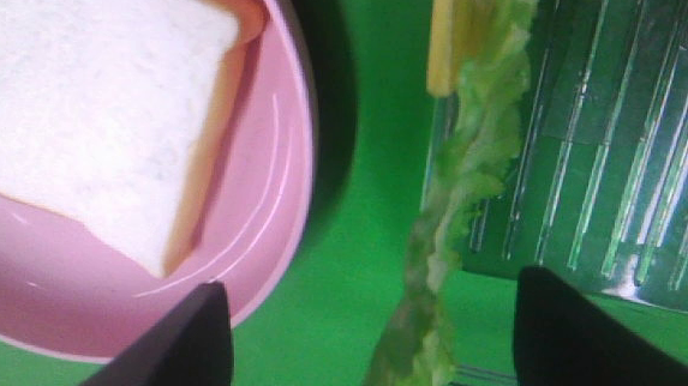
If the robot turned its wrist camera as little as possible so that the plate at (x=61, y=295) ended up dead centre, would it turn right or left? -> left
Should a planner that only sees the left half of the picture be able to grasp the bread at (x=112, y=52)? -> yes
Of the right or left border of the picture, which does the plate at (x=61, y=295) sit nearer to? -> left
If horizontal pixel positions are counted from the image's left edge, is the bread at (x=112, y=52)'s value smaller or larger than the gripper's? -> smaller
